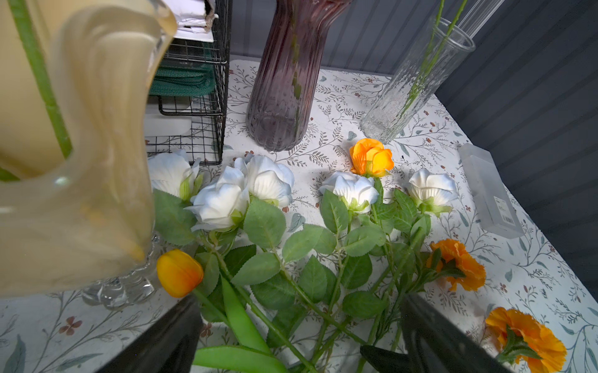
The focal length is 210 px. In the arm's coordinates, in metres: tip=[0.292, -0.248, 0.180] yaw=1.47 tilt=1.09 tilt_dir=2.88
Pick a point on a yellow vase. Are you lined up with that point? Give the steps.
Yellow vase: at (94, 52)
Where the gripper would land if it went straight down: (255, 324)
Error right in the image ≈ -0.076 m
Error up in the image ≈ 0.049 m
Image right, in the arm's axes = (cos(yaw), sin(yaw)) = (cos(1.47), sin(1.47)) = (0.101, 0.995)
Image up, in the arm's axes = (-sin(yaw), cos(yaw)) = (-0.995, 0.101)
Move = error right × image right + error up × image up = -0.076 × (0.101, 0.995) + 0.049 × (-0.995, 0.101) = (-0.056, -0.071) m
Target = tip + move = (0.292, -0.248) + (-0.056, -0.071) = (0.236, -0.319) m
Length of the move = √((-0.056)² + (-0.071)²) = 0.090 m
Lined up (within 0.02 m)? 0.090 ≥ 0.02, so no
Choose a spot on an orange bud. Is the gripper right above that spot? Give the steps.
Orange bud: at (179, 268)
Where the gripper would land if it went straight down: (255, 324)
Error right in the image ≈ -0.082 m
Error up in the image ≈ 0.041 m
Image right, in the arm's axes = (cos(yaw), sin(yaw)) = (cos(1.47), sin(1.47)) = (0.101, 0.995)
Image up, in the arm's axes = (-sin(yaw), cos(yaw)) = (-0.995, 0.101)
Move = error right × image right + error up × image up = -0.082 × (0.101, 0.995) + 0.041 × (-0.995, 0.101) = (-0.049, -0.077) m
Target = tip + move = (0.292, -0.248) + (-0.049, -0.077) = (0.243, -0.325) m
Length of the move = √((-0.049)² + (-0.077)²) = 0.091 m
Lined up (within 0.02 m)? 0.091 ≥ 0.02, so no
